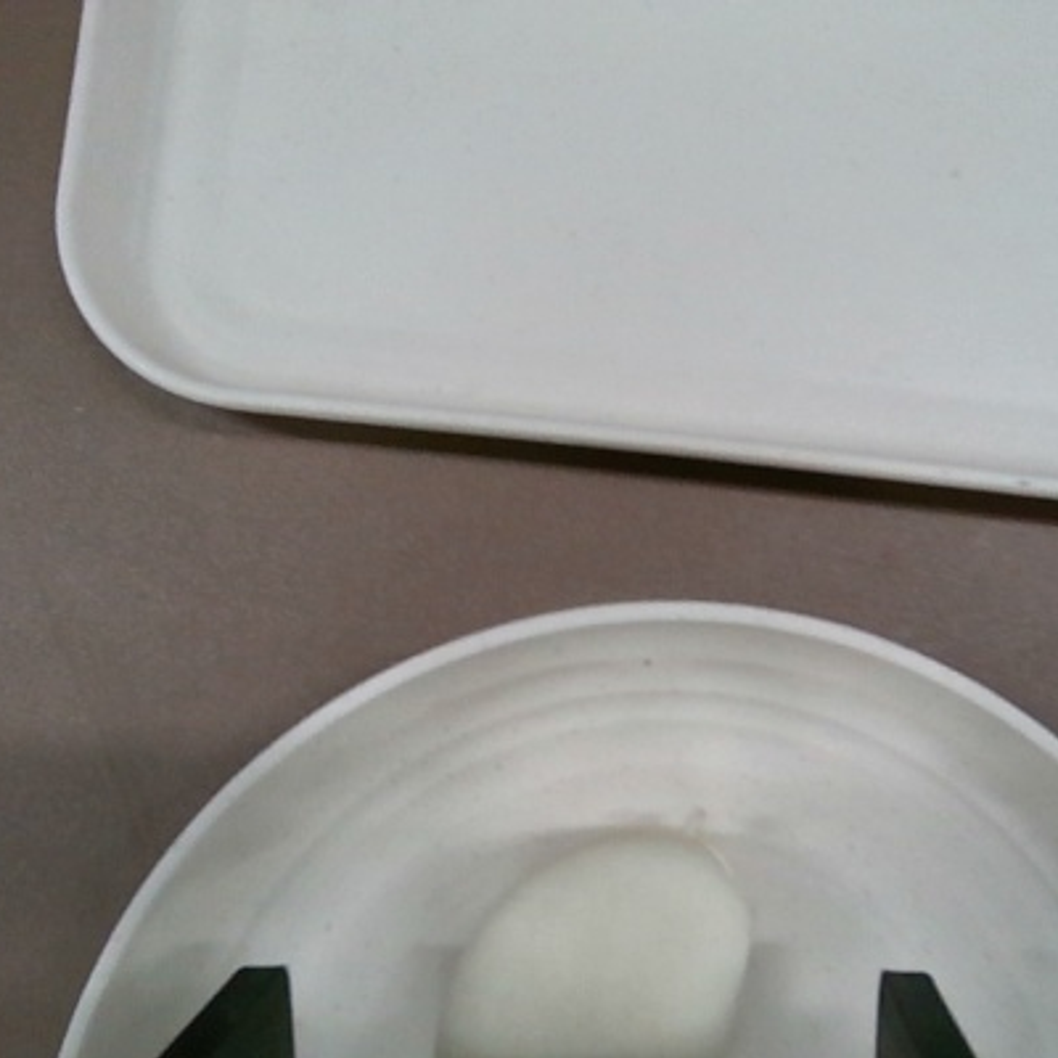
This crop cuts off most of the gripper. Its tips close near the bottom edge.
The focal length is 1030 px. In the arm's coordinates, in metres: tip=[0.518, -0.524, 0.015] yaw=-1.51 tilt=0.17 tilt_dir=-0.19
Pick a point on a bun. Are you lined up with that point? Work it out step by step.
Bun: pixel (593, 961)
Where the gripper would land: (585, 1019)
Offset right in the picture ≈ 0.002 m
Offset up in the picture ≈ 0.010 m
Picture right, in the arm's axes = (cos(yaw), sin(yaw)) = (cos(-1.51), sin(-1.51)) = (0.061, -0.998)
Picture up, in the arm's axes = (-sin(yaw), cos(yaw)) = (0.998, 0.061)
Move = offset right * picture right + offset up * picture up = 0.002 * (0.061, -0.998) + 0.010 * (0.998, 0.061) = (0.010, -0.001) m
Goal = tip + move = (0.518, -0.524) + (0.010, -0.001) = (0.528, -0.525) m
Length of the move = sqrt(0.010^2 + (-0.001)^2) = 0.010 m
Lined up (within 0.02 m)? 0.010 < 0.02, so yes
